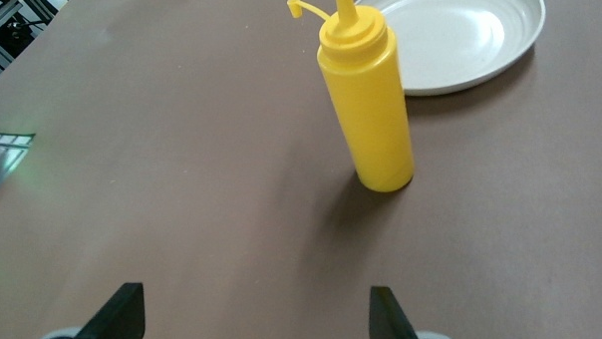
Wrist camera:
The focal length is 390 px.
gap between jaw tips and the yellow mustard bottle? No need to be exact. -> 13 centimeters
